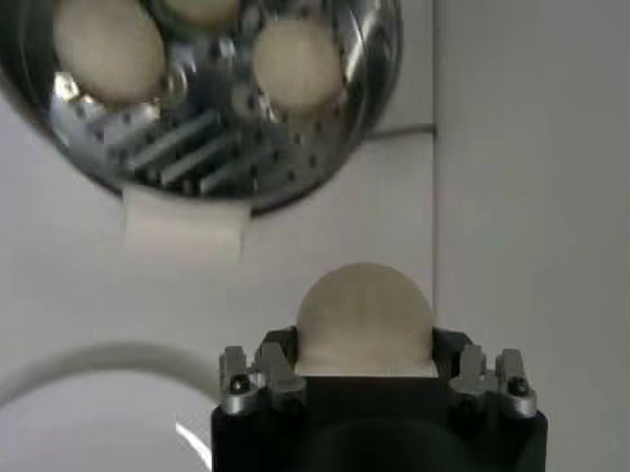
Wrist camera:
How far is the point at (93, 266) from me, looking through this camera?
456 millimetres
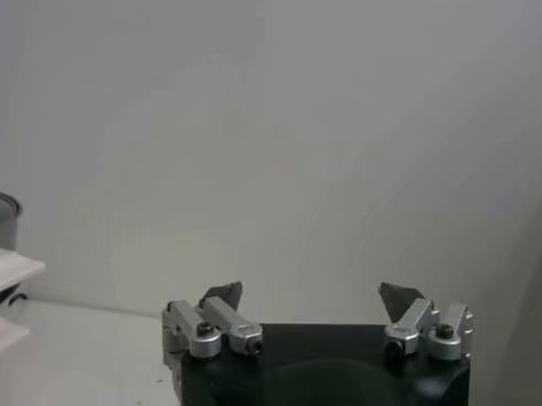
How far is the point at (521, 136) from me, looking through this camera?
523 millimetres
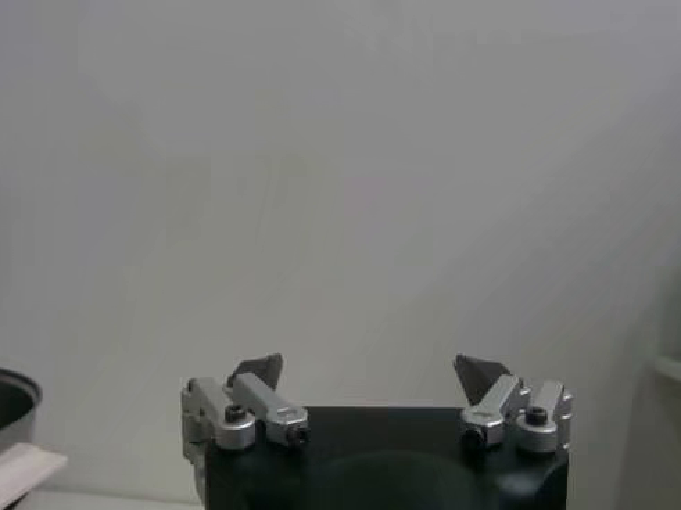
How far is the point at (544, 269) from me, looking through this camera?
616 millimetres
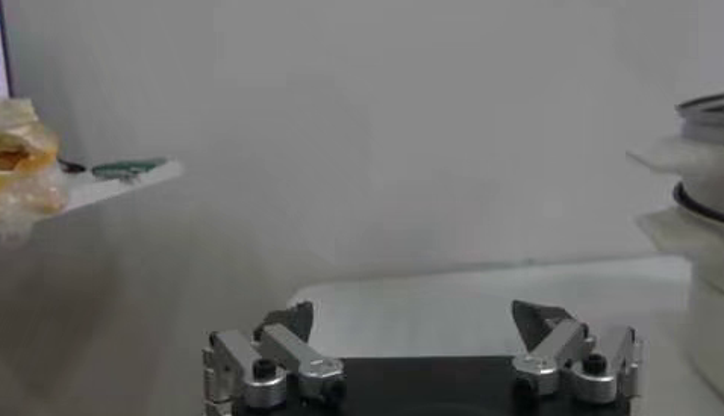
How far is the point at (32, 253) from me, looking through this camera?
856 millimetres
